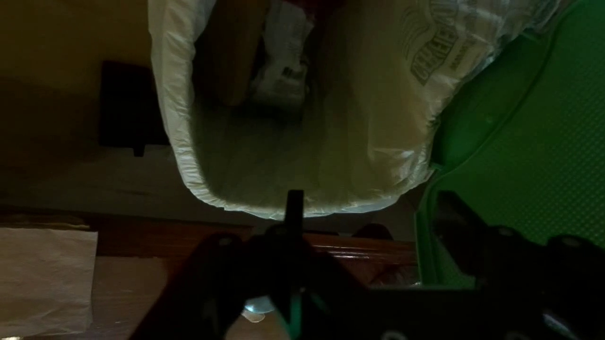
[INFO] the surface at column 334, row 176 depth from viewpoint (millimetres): 303
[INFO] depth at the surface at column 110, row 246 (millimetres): 356
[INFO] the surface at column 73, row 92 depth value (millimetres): 370
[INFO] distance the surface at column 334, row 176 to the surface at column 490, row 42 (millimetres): 152
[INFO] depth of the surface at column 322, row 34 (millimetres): 369
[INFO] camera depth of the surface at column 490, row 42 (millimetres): 206
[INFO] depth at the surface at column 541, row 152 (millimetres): 207
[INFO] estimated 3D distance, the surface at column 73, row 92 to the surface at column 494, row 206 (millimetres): 412
